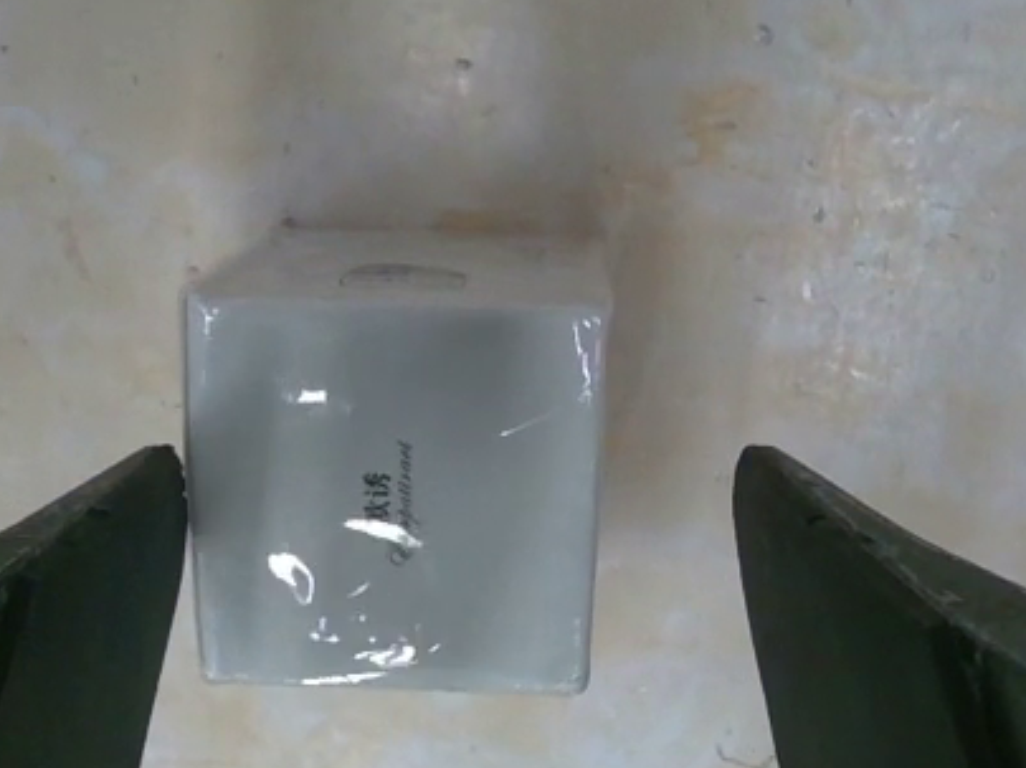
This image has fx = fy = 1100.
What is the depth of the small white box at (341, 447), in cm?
13.8
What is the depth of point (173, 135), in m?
0.18
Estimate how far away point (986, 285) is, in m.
0.18
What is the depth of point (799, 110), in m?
0.17
